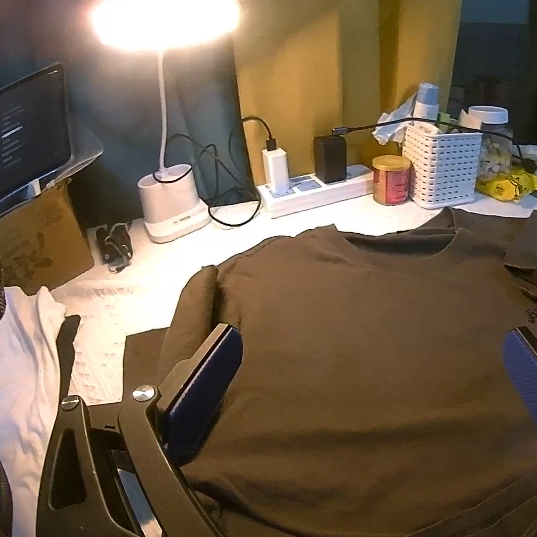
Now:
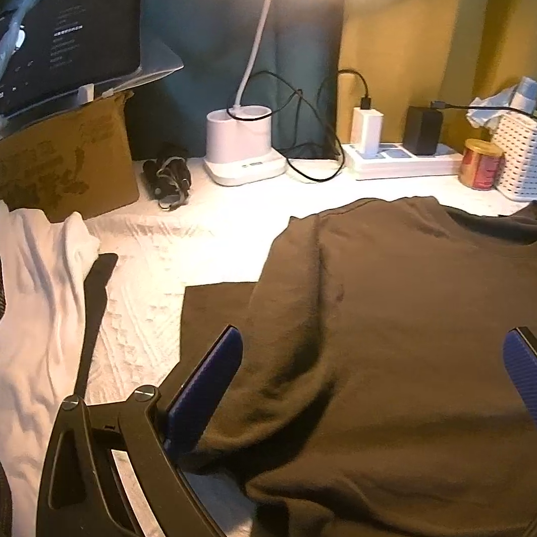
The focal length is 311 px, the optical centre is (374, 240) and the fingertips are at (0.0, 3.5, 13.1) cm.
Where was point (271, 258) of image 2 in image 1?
[178, 307]
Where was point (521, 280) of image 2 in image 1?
[427, 293]
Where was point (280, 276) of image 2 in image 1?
[181, 323]
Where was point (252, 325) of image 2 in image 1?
[161, 362]
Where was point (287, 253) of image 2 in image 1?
[186, 303]
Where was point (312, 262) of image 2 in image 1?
[204, 309]
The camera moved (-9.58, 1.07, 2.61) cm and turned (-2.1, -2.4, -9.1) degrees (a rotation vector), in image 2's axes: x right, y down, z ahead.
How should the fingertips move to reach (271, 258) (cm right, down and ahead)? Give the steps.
Same point in image 1: (178, 307)
Lens distortion: too large to triangulate
Depth by eye ≈ 21.0 cm
Right of the camera ≈ -7.2 cm
Down from the camera ≈ 1.2 cm
From the fingertips = (right, down, depth) − fingertips = (-7.2, 1.2, 21.0) − (0.0, 3.5, 13.1) = (-7.2, -2.3, 7.9) cm
If I closed now, would that point be between the fingertips? no
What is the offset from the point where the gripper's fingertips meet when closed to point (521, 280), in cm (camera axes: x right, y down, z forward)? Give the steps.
Same point in image 1: (427, 293)
Lens distortion: too large to triangulate
Depth by eye ≈ 27.2 cm
Right of the camera ≈ 14.0 cm
Down from the camera ≈ 3.9 cm
From the fingertips = (right, down, depth) − fingertips = (14.0, 3.9, 27.2) − (0.0, 3.5, 13.1) = (14.0, 0.4, 14.1) cm
If I closed now, would that point be between the fingertips? no
